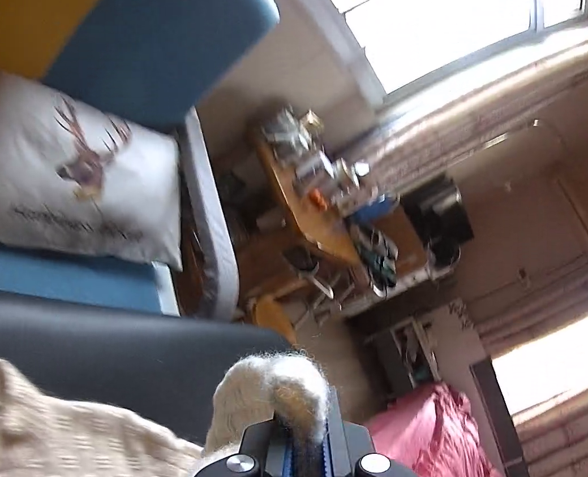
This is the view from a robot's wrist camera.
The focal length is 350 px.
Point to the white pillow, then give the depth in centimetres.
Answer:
(70, 172), 50.0 cm
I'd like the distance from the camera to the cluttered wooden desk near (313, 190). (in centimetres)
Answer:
124.4 cm.
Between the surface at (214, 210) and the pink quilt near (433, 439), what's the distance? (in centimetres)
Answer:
148.1 cm.
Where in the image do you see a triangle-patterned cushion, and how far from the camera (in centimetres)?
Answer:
Not in the image.
